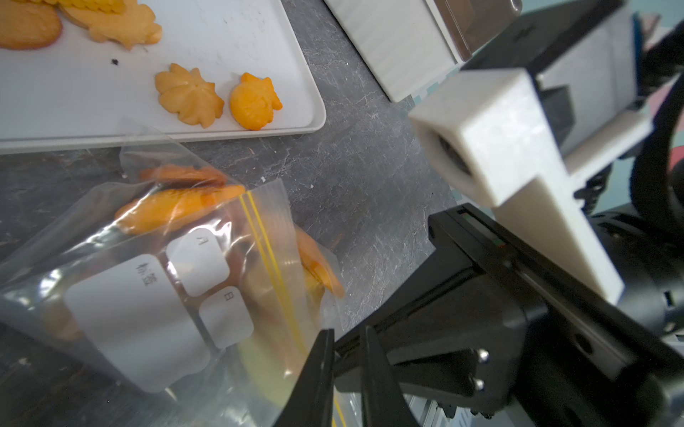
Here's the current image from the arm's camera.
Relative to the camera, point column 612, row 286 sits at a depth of seven centimetres.
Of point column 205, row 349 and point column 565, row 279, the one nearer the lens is point column 565, row 279.
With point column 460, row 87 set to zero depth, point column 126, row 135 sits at eight centimetres.
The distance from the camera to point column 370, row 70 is forty-three centimetres.
